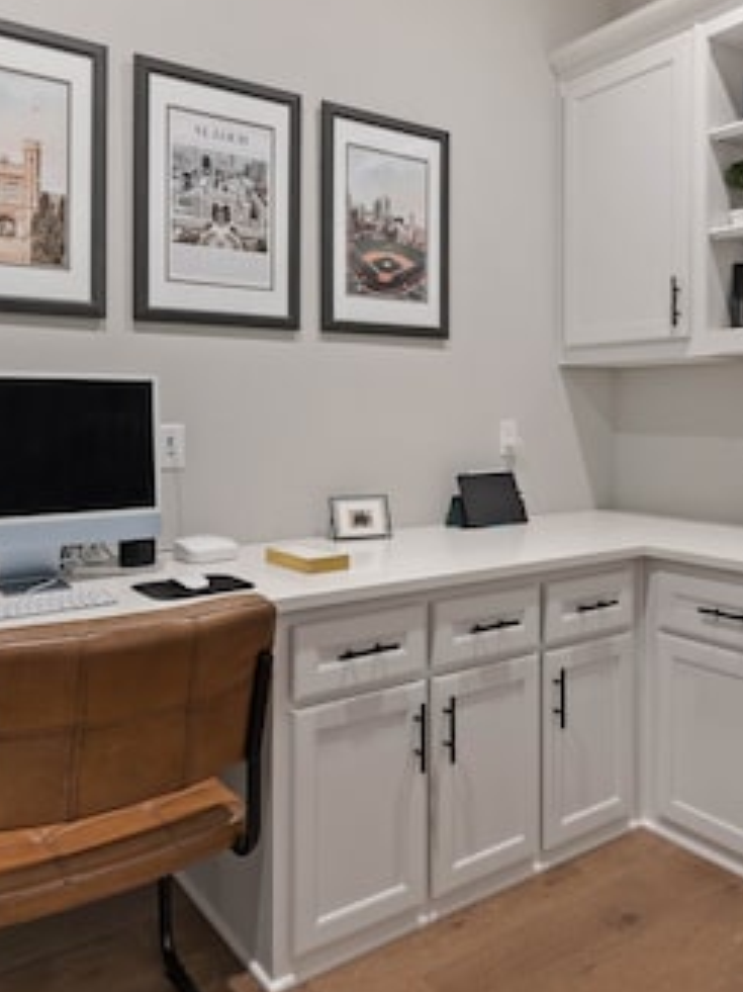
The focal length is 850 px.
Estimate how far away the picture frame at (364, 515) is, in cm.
257.6
